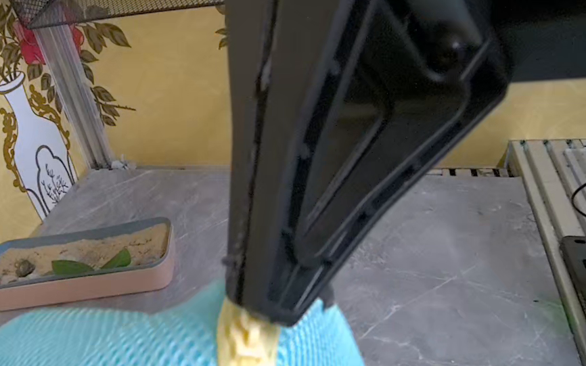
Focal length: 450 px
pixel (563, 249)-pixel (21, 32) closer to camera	Pixel (563, 249)
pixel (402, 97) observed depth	5 in
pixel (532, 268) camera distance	21 in
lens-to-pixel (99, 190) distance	30 in
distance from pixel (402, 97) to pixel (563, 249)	20 in
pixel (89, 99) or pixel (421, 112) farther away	Pixel (89, 99)
